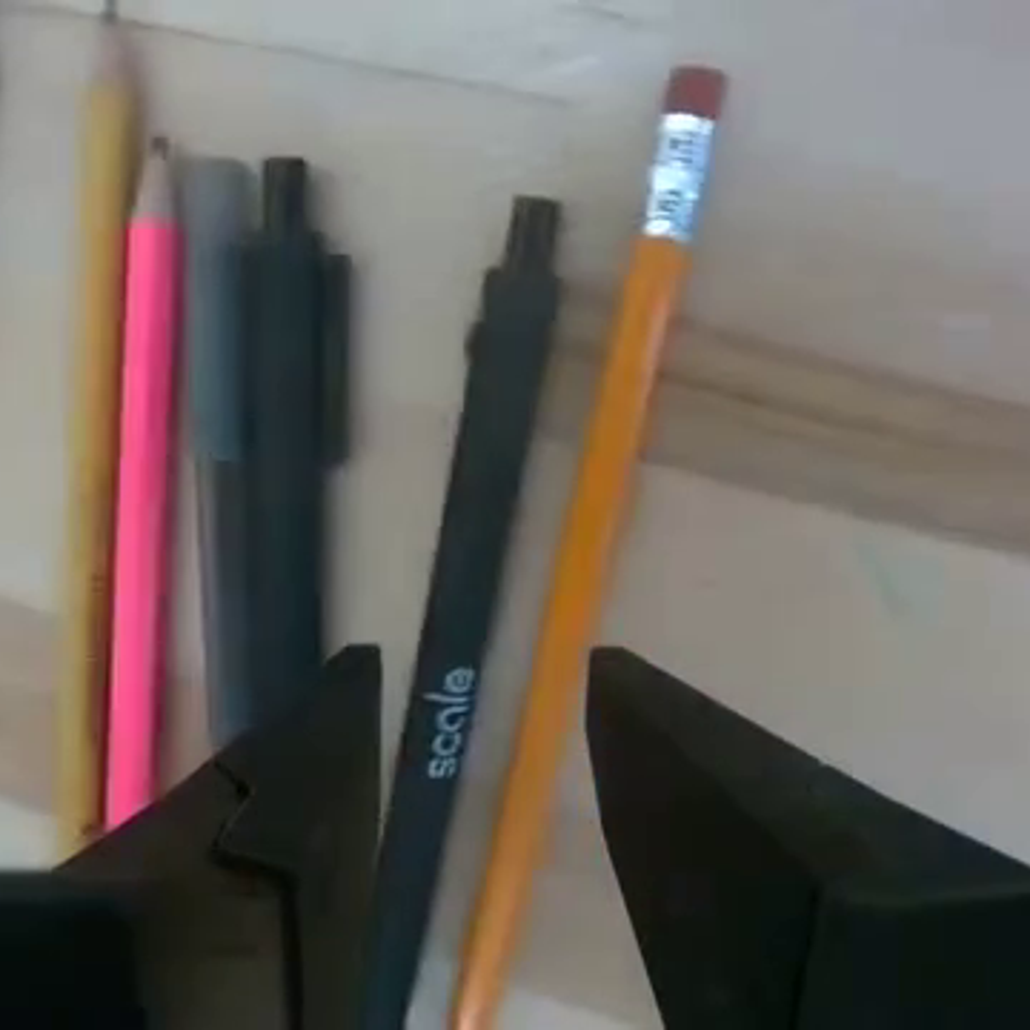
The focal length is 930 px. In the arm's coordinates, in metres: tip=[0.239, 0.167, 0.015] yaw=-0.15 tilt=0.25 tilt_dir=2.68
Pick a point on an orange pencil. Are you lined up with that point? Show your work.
Orange pencil: at (582, 545)
Where the gripper would land: (521, 592)
Offset right in the picture ~ 0.009 m
Offset up in the picture ~ 0.009 m
Picture right, in the arm's axes = (cos(yaw), sin(yaw)) = (cos(-0.15), sin(-0.15)) = (0.989, -0.149)
Picture up, in the arm's axes = (-sin(yaw), cos(yaw)) = (0.149, 0.989)
Move = offset right * picture right + offset up * picture up = 0.009 * (0.989, -0.149) + 0.009 * (0.149, 0.989) = (0.010, 0.008) m
Target = tip + move = (0.239, 0.167) + (0.010, 0.008) = (0.249, 0.175) m
Length of the move = sqrt(0.010**2 + 0.008**2) = 0.013 m
Lined up (within 0.02 m)? 0.013 < 0.02, so yes
